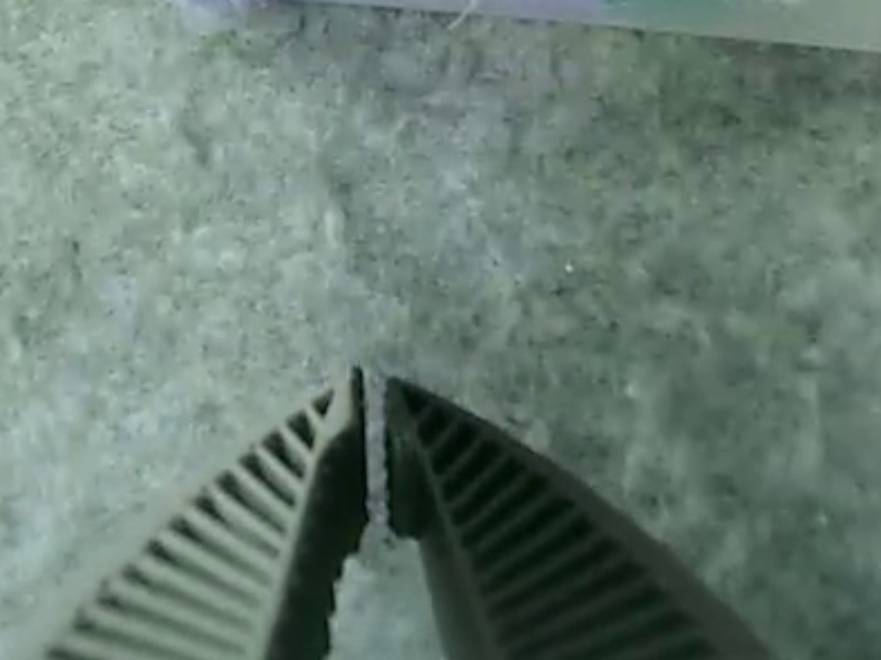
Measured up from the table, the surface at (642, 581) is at 2.1 inches.
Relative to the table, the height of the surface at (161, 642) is 2.6 inches.
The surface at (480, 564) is 2.0 inches above the table.
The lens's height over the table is 6.1 inches.
